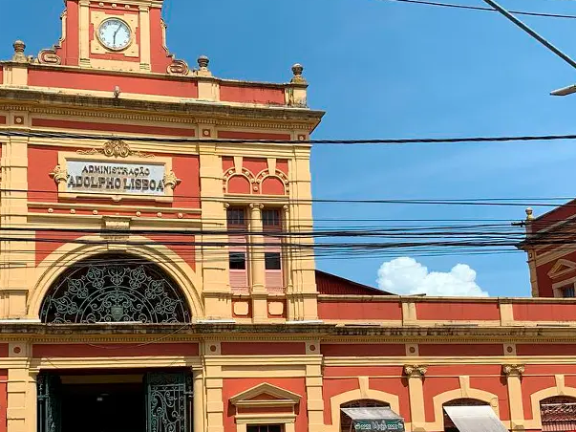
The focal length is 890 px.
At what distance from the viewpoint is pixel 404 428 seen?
73.0 ft

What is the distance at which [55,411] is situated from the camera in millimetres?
20400

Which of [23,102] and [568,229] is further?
[568,229]

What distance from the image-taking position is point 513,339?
24.1 metres

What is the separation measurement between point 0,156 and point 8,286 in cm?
313

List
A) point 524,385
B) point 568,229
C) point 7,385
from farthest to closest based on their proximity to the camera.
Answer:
1. point 568,229
2. point 524,385
3. point 7,385

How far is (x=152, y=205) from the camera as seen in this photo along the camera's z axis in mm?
21409

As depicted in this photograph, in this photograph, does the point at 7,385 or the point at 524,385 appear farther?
the point at 524,385

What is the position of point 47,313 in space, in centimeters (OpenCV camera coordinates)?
(-565, 227, 2044)

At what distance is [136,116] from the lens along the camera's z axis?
856 inches

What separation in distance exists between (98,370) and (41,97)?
660 cm

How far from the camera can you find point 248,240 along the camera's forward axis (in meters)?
22.2

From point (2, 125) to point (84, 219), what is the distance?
2953 millimetres

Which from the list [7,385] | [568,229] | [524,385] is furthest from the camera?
[568,229]

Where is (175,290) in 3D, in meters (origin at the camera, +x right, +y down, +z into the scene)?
(-2.74, 1.80, 21.36)

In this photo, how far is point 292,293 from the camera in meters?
21.9

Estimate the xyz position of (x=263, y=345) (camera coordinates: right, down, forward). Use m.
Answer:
(-0.61, 3.15, 21.51)

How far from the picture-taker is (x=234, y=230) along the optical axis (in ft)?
72.7

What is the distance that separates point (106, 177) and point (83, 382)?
6.07 metres

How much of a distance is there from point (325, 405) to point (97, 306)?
6.13m

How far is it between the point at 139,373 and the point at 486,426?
8.92m

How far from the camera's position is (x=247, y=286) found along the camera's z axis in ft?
71.9
